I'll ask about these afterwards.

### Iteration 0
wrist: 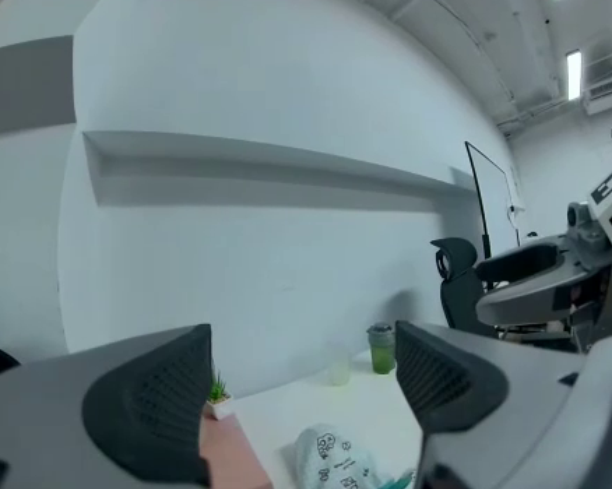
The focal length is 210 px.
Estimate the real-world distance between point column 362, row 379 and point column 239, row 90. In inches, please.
36.9

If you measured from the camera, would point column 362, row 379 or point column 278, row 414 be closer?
point column 278, row 414

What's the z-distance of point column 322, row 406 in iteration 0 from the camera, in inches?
18.7


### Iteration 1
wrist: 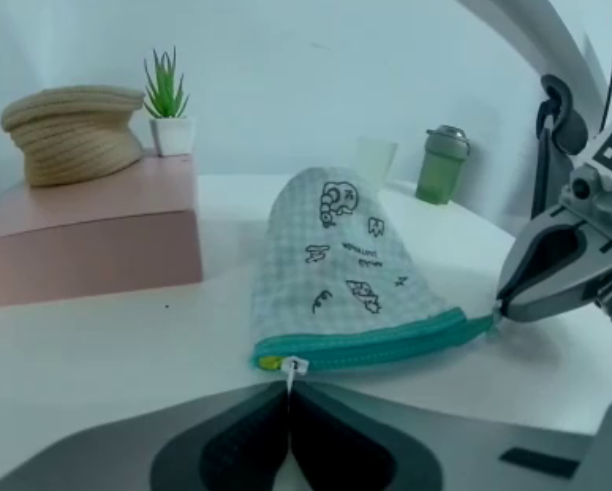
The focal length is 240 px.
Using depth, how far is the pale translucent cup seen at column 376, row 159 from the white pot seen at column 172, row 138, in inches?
13.3

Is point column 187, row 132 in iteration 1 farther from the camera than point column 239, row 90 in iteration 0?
No.

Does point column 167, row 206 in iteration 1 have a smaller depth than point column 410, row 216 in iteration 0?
Yes.

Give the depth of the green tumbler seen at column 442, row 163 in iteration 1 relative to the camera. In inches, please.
16.6

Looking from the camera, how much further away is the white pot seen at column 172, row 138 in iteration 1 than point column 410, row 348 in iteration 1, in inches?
5.3

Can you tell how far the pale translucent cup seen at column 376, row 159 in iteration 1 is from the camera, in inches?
16.8

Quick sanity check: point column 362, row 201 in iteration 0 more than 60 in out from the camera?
No.

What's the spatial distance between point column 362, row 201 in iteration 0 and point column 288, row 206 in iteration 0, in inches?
14.5

